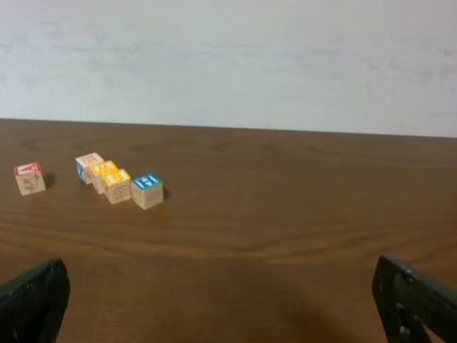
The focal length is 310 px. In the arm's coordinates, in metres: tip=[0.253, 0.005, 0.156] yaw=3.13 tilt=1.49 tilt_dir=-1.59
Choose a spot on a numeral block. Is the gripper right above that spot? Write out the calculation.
Numeral block: pixel (148, 189)
Spot straight below the gripper: below the image
Offset right in the image ≈ -0.079 m
Offset up in the image ≈ 0.248 m
Image right, in the arm's axes = (cos(yaw), sin(yaw)) = (cos(3.13), sin(3.13)) = (-1.000, 0.012)
Image up, in the arm's axes = (-sin(yaw), cos(yaw)) = (-0.012, -1.000)
Move = offset right * image right + offset up * image up = -0.079 * (-1.000, 0.012) + 0.248 * (-0.012, -1.000) = (0.076, -0.249) m
Target = tip + move = (0.253, 0.005) + (0.076, -0.249) = (0.329, -0.244) m
Distance to move = sqrt(0.076^2 + (-0.249)^2) = 0.260 m
Lined up (within 0.02 m)? 0.260 >= 0.02, so no
